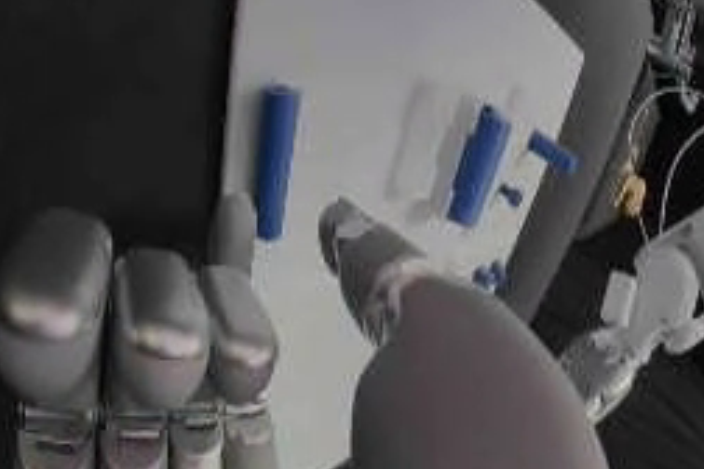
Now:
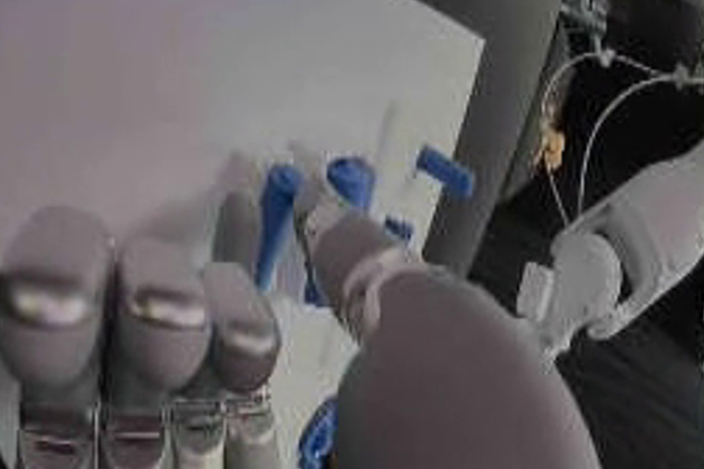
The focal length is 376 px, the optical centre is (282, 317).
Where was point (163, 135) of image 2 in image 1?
[385, 39]
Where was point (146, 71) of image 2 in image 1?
out of view
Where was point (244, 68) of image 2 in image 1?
[435, 13]
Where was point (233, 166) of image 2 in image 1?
[418, 83]
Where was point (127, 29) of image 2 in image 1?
out of view
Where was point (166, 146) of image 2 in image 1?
[385, 48]
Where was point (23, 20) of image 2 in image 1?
out of view
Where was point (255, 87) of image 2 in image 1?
[439, 30]
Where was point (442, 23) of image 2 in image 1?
[555, 26]
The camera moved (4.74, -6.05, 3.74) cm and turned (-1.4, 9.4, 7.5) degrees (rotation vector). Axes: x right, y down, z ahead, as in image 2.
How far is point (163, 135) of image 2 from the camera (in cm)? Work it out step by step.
In image 1: (385, 39)
Lens distortion: too large to triangulate
Depth by eye ~ 11.5 cm
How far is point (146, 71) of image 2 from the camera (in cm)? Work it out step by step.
In image 1: out of view, so can't triangulate
Depth by eye ~ 10.0 cm
